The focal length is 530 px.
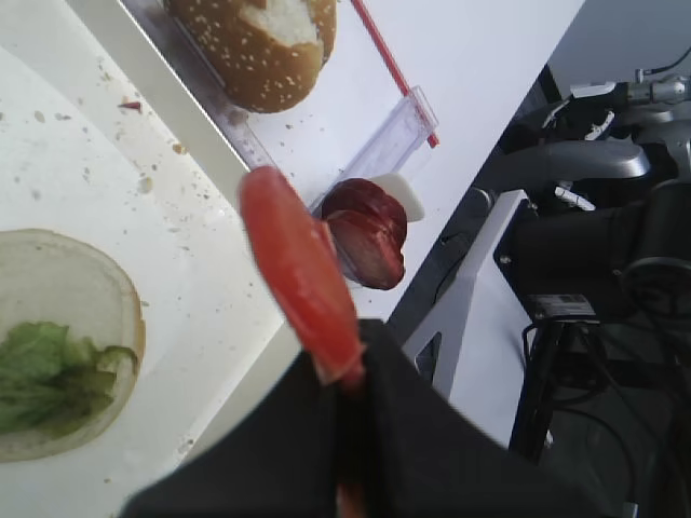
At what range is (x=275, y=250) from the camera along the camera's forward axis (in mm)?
89

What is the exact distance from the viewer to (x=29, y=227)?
0.754 ft

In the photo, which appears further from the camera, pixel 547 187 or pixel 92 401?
pixel 547 187

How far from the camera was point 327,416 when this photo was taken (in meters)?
0.078

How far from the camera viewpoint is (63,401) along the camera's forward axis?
0.205m

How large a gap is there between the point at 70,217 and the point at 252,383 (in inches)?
4.97

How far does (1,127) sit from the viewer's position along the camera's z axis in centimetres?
22.6

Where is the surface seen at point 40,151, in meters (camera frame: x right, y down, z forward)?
(-0.135, -0.036, 0.235)

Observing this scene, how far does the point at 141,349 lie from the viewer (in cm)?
24.8

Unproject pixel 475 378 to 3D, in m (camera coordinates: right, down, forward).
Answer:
(0.115, 0.129, 0.474)

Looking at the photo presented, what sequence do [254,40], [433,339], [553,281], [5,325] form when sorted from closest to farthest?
[5,325]
[254,40]
[553,281]
[433,339]

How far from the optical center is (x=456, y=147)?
0.467 meters

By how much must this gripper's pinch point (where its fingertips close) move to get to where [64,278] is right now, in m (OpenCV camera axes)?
(-0.119, -0.009, 0.102)

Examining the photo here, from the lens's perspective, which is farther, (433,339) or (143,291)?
(433,339)

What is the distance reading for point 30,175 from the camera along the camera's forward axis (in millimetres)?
232

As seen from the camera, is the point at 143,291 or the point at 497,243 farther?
the point at 497,243

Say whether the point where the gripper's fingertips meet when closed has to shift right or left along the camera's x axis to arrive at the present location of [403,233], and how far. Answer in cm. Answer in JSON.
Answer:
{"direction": "right", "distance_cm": 3.3}

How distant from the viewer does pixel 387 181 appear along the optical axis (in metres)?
0.321

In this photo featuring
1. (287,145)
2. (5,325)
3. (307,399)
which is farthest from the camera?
(287,145)

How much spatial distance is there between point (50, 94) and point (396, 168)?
9.24 inches

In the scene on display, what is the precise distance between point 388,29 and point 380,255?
0.207 m

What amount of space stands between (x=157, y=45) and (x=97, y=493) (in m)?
0.218

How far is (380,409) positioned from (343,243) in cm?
23.1

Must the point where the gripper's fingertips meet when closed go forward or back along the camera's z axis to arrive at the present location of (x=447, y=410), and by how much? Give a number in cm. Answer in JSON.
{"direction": "back", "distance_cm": 4.3}

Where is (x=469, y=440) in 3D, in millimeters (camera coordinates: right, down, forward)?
(16, 27, 69)

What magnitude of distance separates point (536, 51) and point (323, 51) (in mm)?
417

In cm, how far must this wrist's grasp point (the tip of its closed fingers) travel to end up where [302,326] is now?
3.4
